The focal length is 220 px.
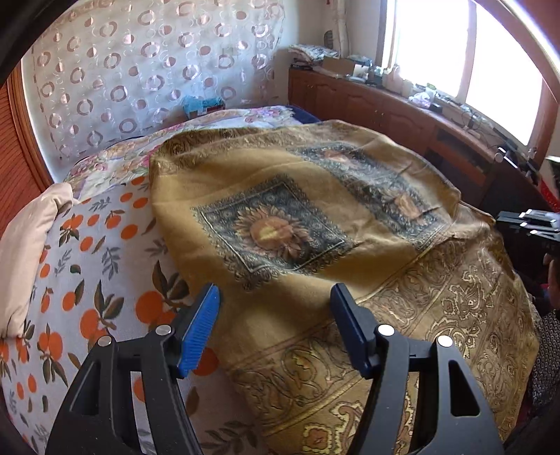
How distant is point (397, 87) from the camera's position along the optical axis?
1.073 m

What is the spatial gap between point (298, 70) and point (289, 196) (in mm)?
1936

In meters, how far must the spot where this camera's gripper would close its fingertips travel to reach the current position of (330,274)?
0.037

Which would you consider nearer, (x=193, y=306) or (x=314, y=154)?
(x=193, y=306)

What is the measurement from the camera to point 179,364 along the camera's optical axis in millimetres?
60

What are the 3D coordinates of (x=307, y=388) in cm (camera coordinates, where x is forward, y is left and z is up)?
(8.6, -1.6, -7.5)

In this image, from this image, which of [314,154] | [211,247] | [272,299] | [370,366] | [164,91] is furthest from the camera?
[164,91]

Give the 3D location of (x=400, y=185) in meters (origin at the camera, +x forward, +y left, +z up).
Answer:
(0.191, -0.127, 0.051)

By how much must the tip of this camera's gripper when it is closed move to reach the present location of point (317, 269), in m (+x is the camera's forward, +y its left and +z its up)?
(0.005, -0.027, 0.013)

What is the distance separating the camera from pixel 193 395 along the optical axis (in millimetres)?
91

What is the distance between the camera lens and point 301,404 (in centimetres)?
8.1

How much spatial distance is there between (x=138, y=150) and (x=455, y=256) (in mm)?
1134

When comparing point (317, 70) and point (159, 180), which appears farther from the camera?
point (317, 70)

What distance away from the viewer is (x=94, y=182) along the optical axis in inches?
24.40

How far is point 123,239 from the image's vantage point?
0.161m

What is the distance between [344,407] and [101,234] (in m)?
0.239

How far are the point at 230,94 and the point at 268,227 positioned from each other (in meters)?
1.836

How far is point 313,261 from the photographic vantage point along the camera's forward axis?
13.9 cm

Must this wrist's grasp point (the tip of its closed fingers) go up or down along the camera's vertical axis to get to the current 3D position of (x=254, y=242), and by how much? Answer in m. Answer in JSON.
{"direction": "up", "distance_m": 0.030}

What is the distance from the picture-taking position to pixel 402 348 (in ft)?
0.198

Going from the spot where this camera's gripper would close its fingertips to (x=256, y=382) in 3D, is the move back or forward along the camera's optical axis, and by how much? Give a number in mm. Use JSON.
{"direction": "back", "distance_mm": 40}

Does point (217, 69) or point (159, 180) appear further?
point (217, 69)

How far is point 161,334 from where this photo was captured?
0.226 ft

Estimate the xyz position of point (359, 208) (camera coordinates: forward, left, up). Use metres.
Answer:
(0.171, -0.070, 0.023)

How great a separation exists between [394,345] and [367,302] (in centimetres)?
6.5

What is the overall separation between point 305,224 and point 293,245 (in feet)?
0.072

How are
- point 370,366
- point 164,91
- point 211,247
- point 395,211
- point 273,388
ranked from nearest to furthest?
point 370,366 → point 273,388 → point 211,247 → point 395,211 → point 164,91
